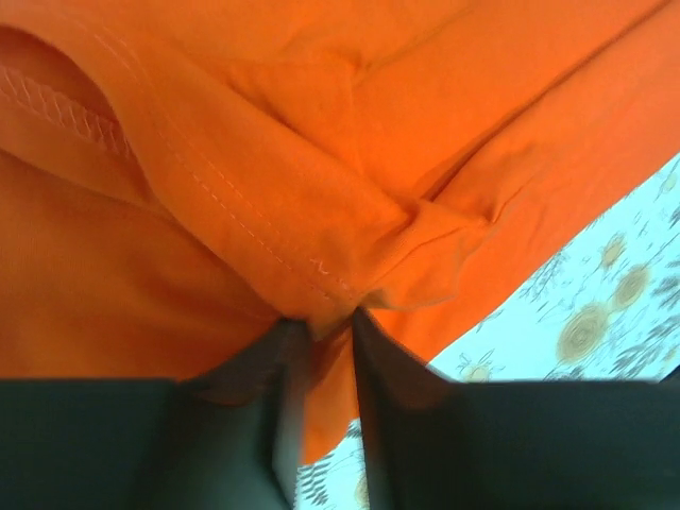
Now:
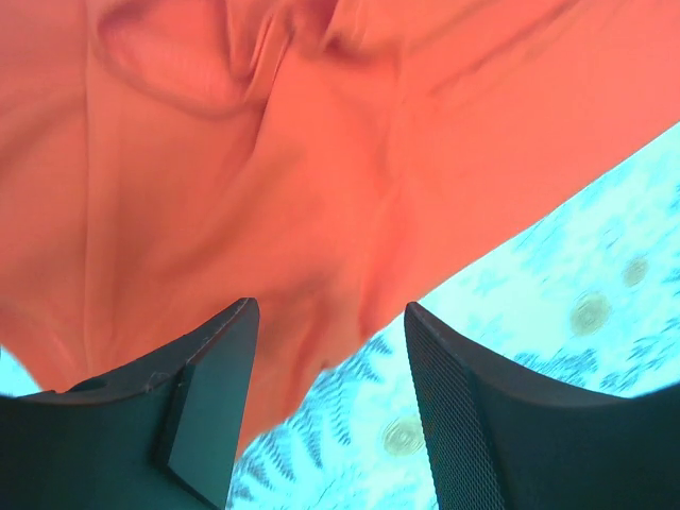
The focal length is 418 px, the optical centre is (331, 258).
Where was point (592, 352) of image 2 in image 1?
[580, 369]
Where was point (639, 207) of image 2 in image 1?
[644, 220]
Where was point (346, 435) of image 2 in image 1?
[320, 495]
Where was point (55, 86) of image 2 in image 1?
out of view
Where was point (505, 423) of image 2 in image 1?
on the gripper
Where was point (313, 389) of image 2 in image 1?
hidden
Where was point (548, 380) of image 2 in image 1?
on the gripper
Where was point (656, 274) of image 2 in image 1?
[648, 287]
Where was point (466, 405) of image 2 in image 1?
on the gripper
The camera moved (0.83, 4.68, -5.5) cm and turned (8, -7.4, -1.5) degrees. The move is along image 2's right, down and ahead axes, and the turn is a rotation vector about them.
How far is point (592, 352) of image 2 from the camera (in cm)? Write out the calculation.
Same point in image 1: (580, 369)
Lens distortion: small
Corrected for the turn = (580, 369) rotated by (-8, 7.4, 1.5) degrees = (672, 457)
Disparity in y = 457 − 352 = 105 px
Pixels from centre = 457 − 258 = 199 px
Depth = (focal length × move down − pixels from centre × move ahead) / disparity = (418 × 4.68 − 199 × (-5.5)) / 105 = (1956.24 − (-1094.5)) / 105 = 3050.74 / 105 = 29.1 cm
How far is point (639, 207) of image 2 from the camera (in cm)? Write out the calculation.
Same point in image 1: (644, 220)
Lens distortion: small
Corrected for the turn = (644, 220) rotated by (-8, 7.4, 1.5) degrees = (737, 287)
Disparity in x = 737 − 639 = 98 px
Pixels from centre = 737 − 331 = 406 px
Depth = (focal length × move right − pixels from centre × move ahead) / disparity = (418 × 0.83 − 406 × (-5.5)) / 98 = (346.94 − (-2233)) / 98 = 2579.94 / 98 = 26.3 cm
